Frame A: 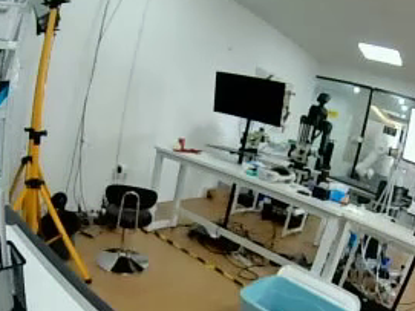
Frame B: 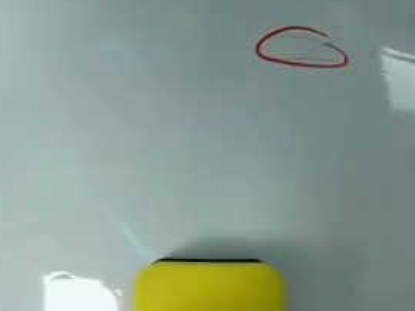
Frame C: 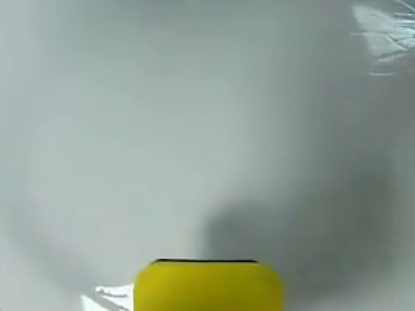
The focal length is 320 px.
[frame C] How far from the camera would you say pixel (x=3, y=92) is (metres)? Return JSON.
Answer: {"estimate_m": 0.20}
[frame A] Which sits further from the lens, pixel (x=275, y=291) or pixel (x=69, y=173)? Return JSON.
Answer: {"estimate": "pixel (x=69, y=173)"}
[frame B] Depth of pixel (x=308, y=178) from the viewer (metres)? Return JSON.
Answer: {"estimate_m": 0.13}
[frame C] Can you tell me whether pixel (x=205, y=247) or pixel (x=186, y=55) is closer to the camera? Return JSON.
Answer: {"estimate": "pixel (x=205, y=247)"}
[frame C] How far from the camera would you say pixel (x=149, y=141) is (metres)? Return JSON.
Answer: {"estimate_m": 0.19}
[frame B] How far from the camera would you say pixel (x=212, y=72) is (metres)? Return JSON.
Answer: {"estimate_m": 0.14}
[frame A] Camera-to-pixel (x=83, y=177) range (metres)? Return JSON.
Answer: {"estimate_m": 2.73}
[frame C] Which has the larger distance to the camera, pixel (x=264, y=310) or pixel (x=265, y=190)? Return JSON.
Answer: {"estimate": "pixel (x=265, y=190)"}
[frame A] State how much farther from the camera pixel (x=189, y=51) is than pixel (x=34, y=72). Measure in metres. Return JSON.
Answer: {"estimate_m": 1.18}
